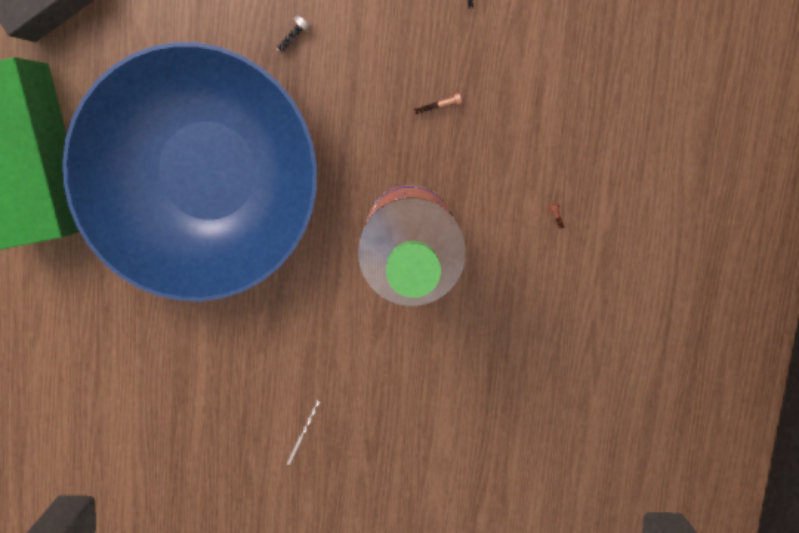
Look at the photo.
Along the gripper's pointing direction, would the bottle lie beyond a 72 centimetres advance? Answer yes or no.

No.

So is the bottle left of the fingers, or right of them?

Right.

